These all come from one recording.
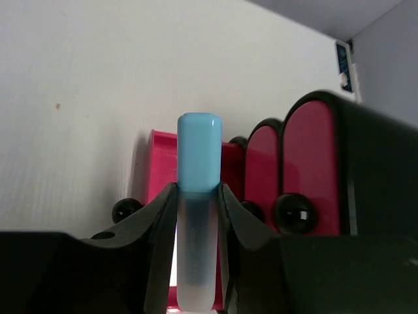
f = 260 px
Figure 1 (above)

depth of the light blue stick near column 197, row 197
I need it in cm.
13.8

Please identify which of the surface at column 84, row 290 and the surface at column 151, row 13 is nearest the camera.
surface at column 84, row 290

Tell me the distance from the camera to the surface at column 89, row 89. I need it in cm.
28.4

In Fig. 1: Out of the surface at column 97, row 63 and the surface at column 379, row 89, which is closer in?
surface at column 97, row 63

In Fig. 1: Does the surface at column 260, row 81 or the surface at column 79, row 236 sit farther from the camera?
surface at column 260, row 81

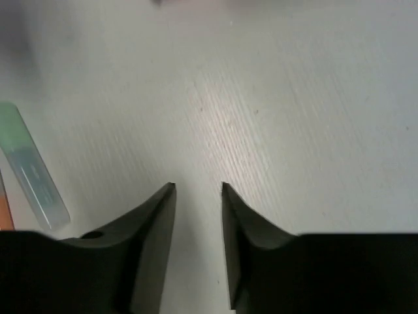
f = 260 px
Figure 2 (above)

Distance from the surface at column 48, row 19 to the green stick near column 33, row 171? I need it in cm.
14.1

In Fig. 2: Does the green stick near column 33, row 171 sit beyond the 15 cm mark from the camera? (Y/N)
Y

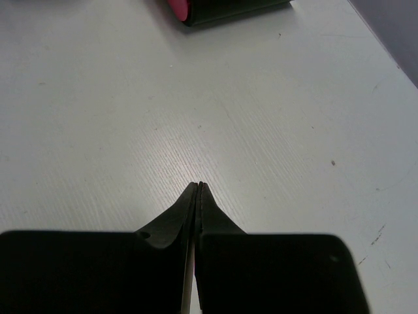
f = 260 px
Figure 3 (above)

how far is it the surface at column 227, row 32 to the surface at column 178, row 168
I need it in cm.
21.5

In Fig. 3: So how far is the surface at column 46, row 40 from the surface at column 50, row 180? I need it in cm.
17.5

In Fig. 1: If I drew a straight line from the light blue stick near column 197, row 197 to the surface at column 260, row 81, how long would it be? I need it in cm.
30.9

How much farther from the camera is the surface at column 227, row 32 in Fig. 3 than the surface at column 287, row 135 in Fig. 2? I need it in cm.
11.9

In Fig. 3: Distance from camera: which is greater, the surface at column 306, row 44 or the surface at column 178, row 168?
surface at column 306, row 44

